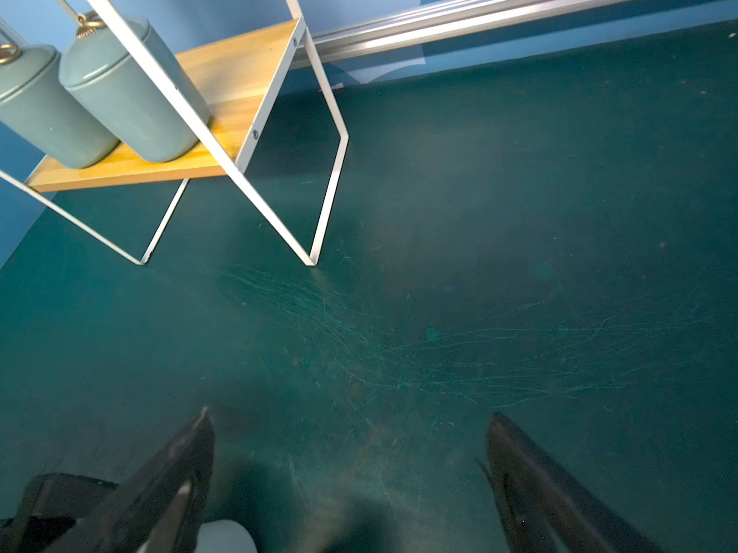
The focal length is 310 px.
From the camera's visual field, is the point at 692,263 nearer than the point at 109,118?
No

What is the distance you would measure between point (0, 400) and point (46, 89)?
1.378 feet

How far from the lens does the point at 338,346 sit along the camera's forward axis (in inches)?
12.67

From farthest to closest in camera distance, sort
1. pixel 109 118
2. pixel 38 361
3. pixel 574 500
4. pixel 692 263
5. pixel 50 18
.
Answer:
pixel 50 18
pixel 38 361
pixel 692 263
pixel 109 118
pixel 574 500

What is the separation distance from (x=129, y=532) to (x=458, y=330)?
274mm

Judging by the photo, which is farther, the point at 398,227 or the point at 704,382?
the point at 398,227

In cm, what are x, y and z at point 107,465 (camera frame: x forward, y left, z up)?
(32.0, 28.5, -19.1)

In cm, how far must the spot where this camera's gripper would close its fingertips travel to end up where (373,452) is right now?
20.1

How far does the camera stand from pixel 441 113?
1.422 feet

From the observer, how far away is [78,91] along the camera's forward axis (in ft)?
0.663

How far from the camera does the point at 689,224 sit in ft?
0.985

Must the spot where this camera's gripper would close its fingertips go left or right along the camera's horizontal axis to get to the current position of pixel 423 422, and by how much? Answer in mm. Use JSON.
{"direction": "right", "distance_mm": 53}

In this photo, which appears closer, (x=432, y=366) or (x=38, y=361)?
(x=432, y=366)

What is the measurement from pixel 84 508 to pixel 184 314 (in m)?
0.216

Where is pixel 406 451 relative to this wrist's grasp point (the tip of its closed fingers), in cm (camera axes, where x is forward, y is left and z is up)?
(17.2, -3.8, -9.0)

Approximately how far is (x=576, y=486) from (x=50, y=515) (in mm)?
277

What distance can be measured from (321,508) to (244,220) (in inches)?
13.51

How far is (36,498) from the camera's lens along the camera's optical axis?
0.177 metres

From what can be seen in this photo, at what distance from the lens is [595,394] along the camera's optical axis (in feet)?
0.852

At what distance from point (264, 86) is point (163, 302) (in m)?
0.299

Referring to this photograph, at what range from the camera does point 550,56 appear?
16.90 inches

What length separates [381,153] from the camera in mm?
428

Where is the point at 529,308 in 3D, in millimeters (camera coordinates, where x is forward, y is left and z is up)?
(297, -144, -26)

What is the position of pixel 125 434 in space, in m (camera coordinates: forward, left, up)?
(0.332, 0.274, -0.166)

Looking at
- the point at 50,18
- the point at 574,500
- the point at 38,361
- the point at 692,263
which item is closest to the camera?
the point at 574,500

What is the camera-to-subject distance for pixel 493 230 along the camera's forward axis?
0.338m

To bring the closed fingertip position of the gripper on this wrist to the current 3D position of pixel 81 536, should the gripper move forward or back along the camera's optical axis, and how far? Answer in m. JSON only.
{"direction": "back", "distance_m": 0.039}
